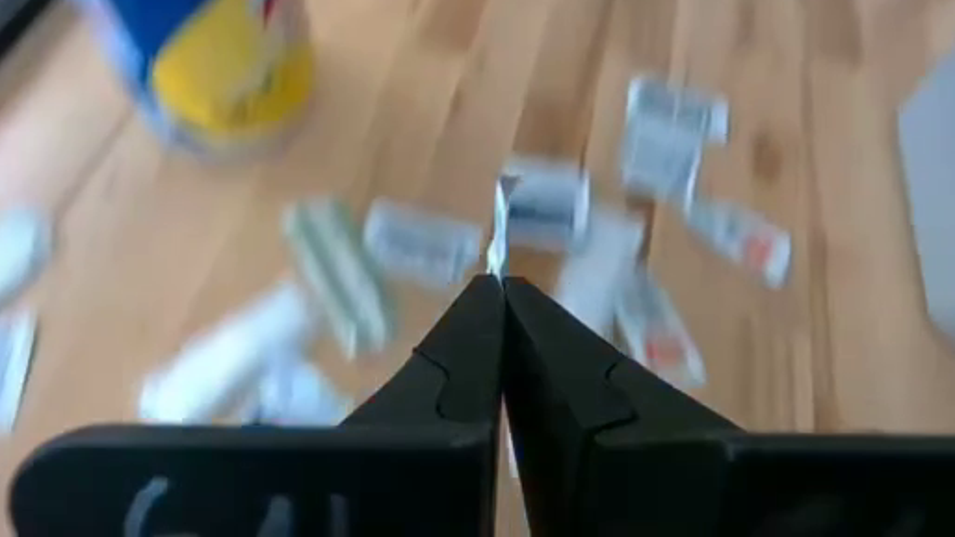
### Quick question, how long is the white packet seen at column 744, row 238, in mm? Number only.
60

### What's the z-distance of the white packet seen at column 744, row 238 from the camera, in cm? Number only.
34.1

